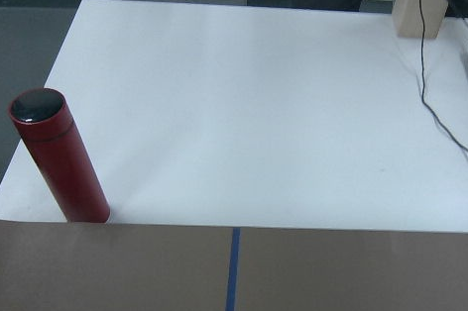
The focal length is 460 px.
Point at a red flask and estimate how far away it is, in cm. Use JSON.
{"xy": [57, 153], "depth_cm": 55.9}
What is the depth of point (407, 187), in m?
0.78
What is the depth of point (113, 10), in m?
1.01
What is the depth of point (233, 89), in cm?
89.5
